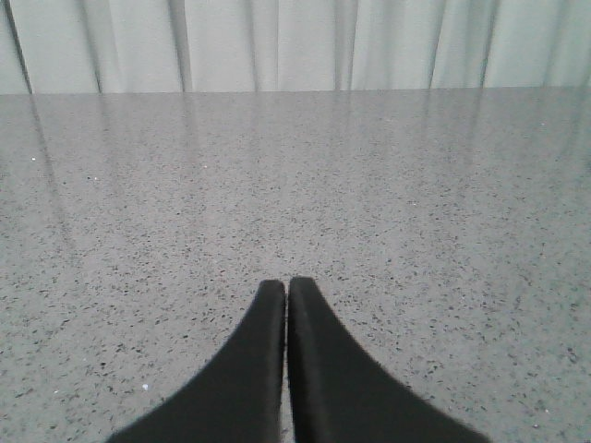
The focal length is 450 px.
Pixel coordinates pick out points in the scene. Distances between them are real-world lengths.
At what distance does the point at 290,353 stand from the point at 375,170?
13.79 inches

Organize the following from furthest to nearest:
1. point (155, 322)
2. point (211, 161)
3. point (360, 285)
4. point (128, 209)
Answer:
point (211, 161) > point (128, 209) > point (360, 285) > point (155, 322)

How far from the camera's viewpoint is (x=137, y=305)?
0.868 feet

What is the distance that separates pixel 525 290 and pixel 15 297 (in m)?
0.303

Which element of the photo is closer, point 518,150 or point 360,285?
point 360,285

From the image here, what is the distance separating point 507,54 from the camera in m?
0.713

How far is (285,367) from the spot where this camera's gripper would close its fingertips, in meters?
0.031

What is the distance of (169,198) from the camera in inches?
15.26

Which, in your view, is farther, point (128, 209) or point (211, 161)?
point (211, 161)

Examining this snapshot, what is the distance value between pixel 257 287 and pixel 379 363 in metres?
0.087

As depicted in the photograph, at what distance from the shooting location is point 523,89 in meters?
0.723

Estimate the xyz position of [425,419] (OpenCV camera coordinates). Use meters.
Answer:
(0.019, 0.030, 0.063)

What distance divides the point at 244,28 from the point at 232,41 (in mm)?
26

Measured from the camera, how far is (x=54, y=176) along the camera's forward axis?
0.435m

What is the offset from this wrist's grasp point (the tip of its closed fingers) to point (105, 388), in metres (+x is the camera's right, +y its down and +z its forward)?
(-0.083, 0.057, 0.094)

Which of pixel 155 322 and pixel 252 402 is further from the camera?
pixel 155 322

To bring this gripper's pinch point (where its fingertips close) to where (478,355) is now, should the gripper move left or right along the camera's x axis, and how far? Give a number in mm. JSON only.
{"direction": "right", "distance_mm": 97}

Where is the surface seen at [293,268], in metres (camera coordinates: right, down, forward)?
(0.006, 0.044, 0.297)

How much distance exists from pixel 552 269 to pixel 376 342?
13.7 centimetres

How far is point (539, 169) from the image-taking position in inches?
17.23

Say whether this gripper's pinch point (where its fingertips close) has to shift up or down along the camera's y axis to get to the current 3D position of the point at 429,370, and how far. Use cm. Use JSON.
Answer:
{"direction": "down", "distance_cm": 5.2}

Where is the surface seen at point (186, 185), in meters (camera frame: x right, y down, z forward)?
(-0.088, -0.014, 0.413)

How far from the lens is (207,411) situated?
0.207 feet

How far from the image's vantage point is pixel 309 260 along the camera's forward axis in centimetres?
30.3

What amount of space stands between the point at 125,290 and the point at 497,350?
0.687 ft

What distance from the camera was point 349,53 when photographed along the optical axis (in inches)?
27.96

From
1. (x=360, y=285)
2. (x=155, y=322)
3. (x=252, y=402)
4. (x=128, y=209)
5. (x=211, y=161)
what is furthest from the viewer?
(x=211, y=161)
